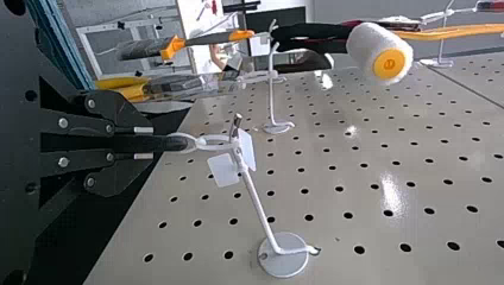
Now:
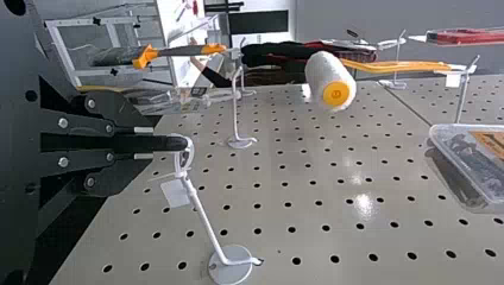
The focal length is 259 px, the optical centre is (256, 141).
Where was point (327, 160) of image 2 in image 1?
[376, 142]
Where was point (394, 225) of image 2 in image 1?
[471, 209]
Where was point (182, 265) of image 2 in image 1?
[228, 255]
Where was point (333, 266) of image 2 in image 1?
[405, 256]
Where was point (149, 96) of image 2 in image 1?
[182, 82]
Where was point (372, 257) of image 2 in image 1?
[452, 245]
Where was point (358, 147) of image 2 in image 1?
[410, 128]
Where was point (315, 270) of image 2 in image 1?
[384, 260]
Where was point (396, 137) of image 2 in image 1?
[453, 115]
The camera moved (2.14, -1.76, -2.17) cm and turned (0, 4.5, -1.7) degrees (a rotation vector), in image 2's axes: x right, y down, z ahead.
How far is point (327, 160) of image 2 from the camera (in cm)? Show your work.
Match in image 1: (376, 142)
Lens distortion: small
Without the rotation = (376, 142) rotated by (0, -4.5, 1.7) degrees = (352, 145)
Parallax in x = 352 - 327 = 25 px
Pixels from centre = 352 - 256 = 96 px
Depth = (focal length × move right - pixels from centre × move ahead) / parallax = (259 × 2.14 - 96 × (-2.17)) / 25 = (554.26 - (-208.32)) / 25 = 762.58 / 25 = 30.5 cm
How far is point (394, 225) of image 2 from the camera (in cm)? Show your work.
Match in image 1: (471, 209)
Lens distortion: small
Without the rotation = (471, 209) rotated by (0, -4.5, 1.7) degrees = (437, 211)
Parallax in x = 437 - 394 = 43 px
Pixels from centre = 437 - 256 = 181 px
Depth = (focal length × move right - pixels from centre × move ahead) / parallax = (259 × 2.14 - 181 × (-2.17)) / 43 = (554.26 - (-392.77)) / 43 = 947.03 / 43 = 22.0 cm
